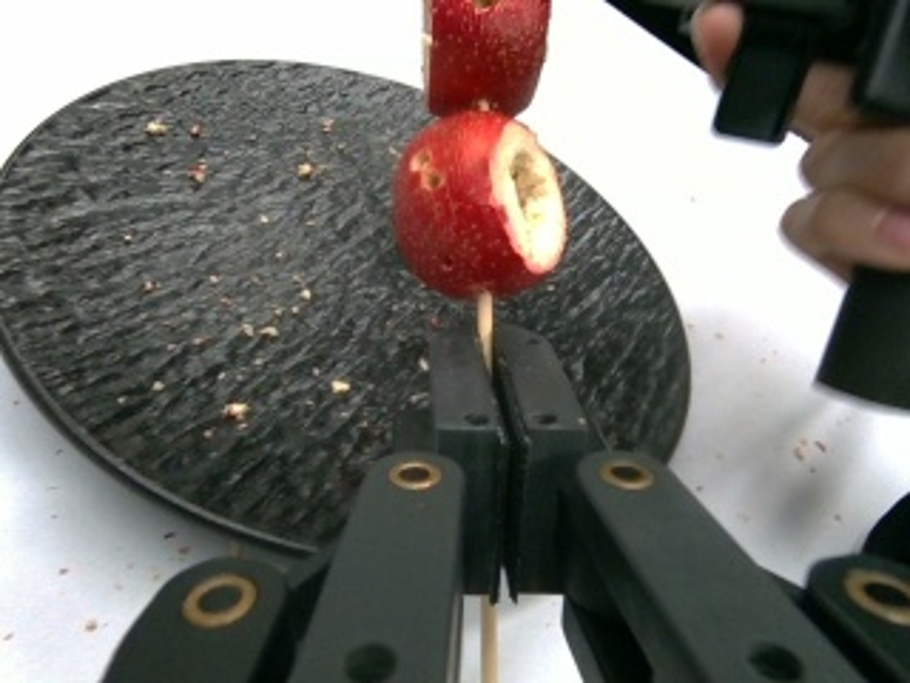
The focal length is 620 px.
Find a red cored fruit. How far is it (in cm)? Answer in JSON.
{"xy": [476, 194], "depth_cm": 8.6}
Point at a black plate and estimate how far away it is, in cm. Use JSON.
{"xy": [152, 266], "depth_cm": 16.9}
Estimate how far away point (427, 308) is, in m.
0.197
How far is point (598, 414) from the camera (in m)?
0.177
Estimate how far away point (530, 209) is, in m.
0.090
